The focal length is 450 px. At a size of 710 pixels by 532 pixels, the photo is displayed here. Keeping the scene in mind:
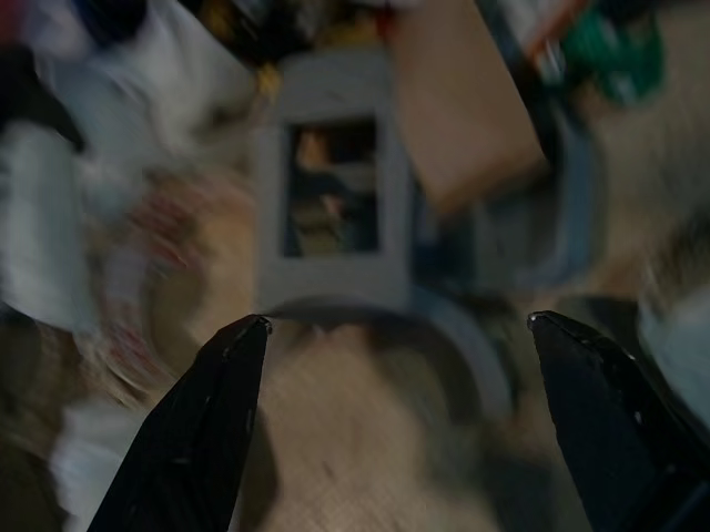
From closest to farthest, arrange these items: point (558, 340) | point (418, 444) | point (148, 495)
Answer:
point (148, 495), point (558, 340), point (418, 444)

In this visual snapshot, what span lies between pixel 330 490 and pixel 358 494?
0.49 inches

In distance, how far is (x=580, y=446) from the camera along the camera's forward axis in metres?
0.087

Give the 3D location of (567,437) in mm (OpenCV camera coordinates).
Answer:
(43, 36, 92)

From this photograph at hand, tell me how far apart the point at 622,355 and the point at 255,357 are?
0.240ft

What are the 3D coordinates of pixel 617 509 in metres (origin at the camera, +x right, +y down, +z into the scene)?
(0.042, 0.040, 0.072)

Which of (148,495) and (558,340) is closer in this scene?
(148,495)

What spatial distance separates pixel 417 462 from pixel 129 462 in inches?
4.92

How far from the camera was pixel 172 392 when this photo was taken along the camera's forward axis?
78 millimetres

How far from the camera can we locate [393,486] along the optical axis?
0.172 meters

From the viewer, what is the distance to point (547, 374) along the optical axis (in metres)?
0.102

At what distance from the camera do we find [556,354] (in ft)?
0.320

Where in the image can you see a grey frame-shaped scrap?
(330,216)

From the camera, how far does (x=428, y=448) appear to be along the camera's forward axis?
0.168 meters

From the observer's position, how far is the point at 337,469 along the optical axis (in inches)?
7.12

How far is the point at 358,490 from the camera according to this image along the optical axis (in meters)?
0.176

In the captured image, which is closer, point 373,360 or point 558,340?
point 558,340

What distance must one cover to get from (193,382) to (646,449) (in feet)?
0.239
